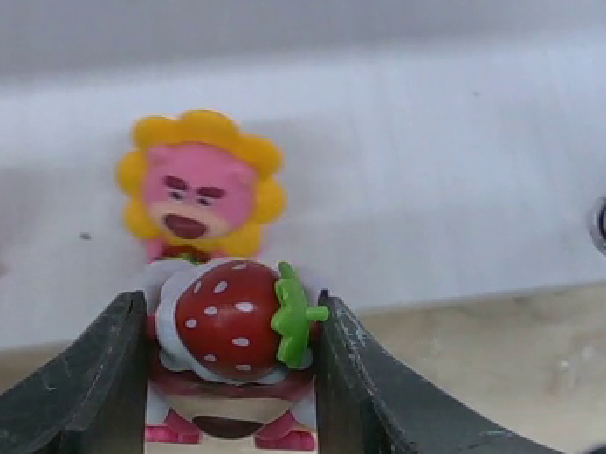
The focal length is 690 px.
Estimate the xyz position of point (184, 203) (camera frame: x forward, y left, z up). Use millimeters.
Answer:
(219, 38, 8)

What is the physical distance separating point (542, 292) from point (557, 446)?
89mm

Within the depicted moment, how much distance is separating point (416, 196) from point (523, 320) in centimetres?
10.1

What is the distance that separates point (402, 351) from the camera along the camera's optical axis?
0.33 metres

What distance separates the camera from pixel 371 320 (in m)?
0.33

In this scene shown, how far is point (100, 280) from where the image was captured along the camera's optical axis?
25.6 centimetres

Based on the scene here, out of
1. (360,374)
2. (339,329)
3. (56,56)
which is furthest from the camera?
(56,56)

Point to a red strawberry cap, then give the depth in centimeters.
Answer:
(234, 315), 12.6 centimeters

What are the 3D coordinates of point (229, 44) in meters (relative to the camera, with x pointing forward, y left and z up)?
(0.291, 0.031, 0.078)

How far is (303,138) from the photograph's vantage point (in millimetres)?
281

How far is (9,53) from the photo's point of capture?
0.28 metres

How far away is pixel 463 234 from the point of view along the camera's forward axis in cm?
27.5

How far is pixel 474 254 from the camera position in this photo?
0.27 m

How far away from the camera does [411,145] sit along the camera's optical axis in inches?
11.19

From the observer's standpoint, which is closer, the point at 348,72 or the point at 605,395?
the point at 348,72

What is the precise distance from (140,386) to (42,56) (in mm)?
206

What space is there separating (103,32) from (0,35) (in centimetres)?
4.4

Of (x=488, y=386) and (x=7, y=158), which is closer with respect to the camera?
(x=7, y=158)
